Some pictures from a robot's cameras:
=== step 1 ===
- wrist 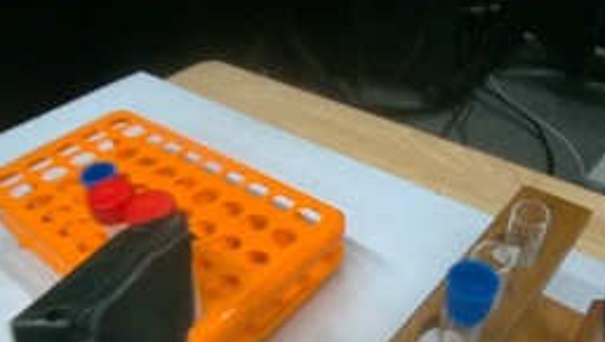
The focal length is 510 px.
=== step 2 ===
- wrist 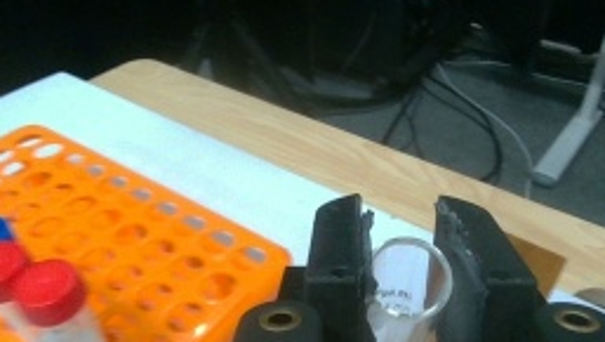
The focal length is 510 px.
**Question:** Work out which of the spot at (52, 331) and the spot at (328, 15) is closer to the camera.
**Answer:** The spot at (52, 331).

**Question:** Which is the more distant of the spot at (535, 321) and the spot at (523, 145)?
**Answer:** The spot at (523, 145).

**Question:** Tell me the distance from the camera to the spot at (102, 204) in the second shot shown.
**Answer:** 31.4 centimetres.

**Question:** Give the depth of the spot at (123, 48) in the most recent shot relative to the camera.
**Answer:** 145.4 centimetres.

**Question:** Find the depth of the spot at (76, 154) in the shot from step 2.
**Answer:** 35.6 centimetres.

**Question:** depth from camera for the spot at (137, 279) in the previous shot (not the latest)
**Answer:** 7.2 centimetres.

